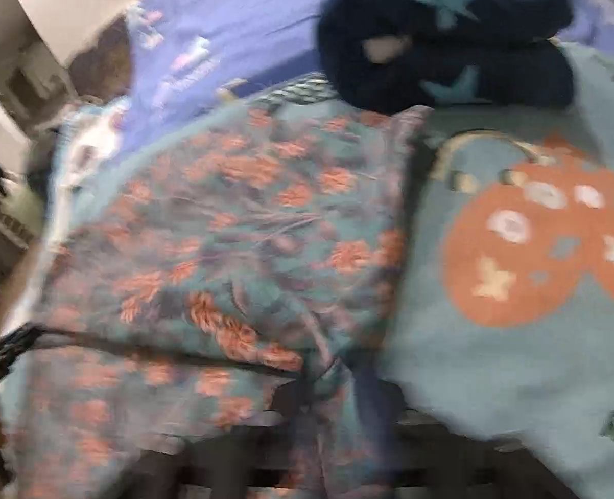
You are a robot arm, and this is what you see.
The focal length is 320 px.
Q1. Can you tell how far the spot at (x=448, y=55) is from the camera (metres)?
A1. 0.158 m.

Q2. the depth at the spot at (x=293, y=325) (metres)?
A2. 0.120 m.

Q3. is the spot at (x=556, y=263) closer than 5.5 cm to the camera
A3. Nope.

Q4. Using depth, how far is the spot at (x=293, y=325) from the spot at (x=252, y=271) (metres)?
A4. 0.039 m.

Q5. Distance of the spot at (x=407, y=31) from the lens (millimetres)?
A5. 159 mm.

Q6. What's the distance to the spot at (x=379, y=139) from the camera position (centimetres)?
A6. 17.9 cm.

